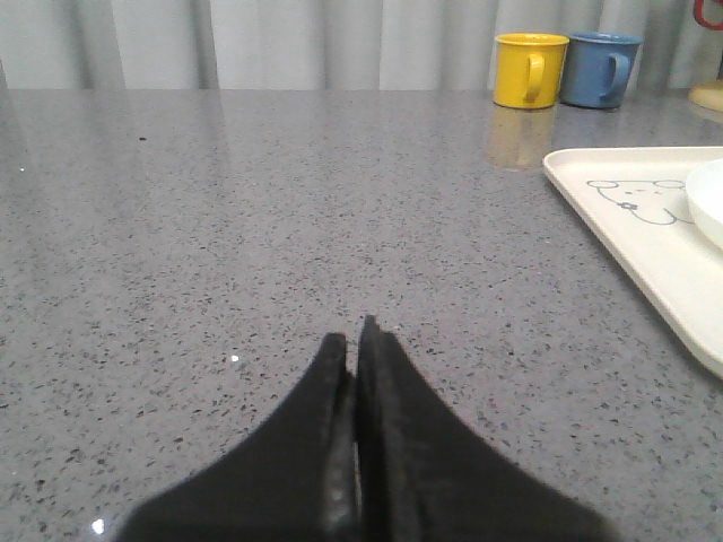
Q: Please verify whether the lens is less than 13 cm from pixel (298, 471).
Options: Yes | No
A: Yes
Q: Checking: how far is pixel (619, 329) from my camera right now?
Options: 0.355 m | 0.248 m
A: 0.248 m
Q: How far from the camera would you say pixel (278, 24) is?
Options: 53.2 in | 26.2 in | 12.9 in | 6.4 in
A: 26.2 in
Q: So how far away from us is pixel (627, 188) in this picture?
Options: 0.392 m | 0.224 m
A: 0.392 m
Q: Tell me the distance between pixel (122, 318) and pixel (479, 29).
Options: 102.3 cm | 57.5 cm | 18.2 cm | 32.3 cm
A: 57.5 cm
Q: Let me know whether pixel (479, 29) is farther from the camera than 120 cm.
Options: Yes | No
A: No
